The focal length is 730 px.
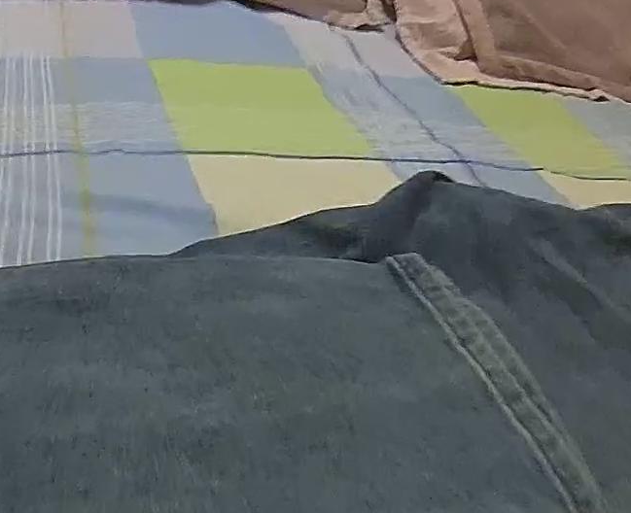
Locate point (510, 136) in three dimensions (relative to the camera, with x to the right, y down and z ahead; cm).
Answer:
(17.5, -10.9, 62.7)

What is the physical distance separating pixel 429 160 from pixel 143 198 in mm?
230

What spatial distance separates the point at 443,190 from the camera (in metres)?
0.41

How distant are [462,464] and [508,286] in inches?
4.93

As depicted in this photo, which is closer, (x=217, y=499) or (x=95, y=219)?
(x=217, y=499)

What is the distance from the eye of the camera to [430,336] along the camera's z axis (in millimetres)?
323

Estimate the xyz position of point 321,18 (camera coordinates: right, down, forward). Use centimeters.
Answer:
(1.2, -25.6, 75.6)

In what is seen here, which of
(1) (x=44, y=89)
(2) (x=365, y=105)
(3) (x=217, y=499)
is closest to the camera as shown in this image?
(3) (x=217, y=499)

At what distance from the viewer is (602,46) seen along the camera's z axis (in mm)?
826

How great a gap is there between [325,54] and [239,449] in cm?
50.6

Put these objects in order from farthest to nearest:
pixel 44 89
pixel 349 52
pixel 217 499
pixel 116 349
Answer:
pixel 349 52
pixel 44 89
pixel 116 349
pixel 217 499

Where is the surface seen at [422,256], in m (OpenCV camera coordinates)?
(0.055, -0.001, 0.369)

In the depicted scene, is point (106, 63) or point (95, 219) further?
point (106, 63)

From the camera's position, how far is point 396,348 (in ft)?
1.02

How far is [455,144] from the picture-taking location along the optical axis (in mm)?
582

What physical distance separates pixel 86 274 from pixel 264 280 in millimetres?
79

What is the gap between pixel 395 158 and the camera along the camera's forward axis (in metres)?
0.53

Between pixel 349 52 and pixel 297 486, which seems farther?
pixel 349 52

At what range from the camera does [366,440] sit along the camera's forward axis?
26.5 centimetres

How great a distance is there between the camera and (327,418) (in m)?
0.27

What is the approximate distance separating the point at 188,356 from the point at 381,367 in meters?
0.08

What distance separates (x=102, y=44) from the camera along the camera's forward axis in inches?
23.66

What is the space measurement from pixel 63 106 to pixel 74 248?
0.19 meters
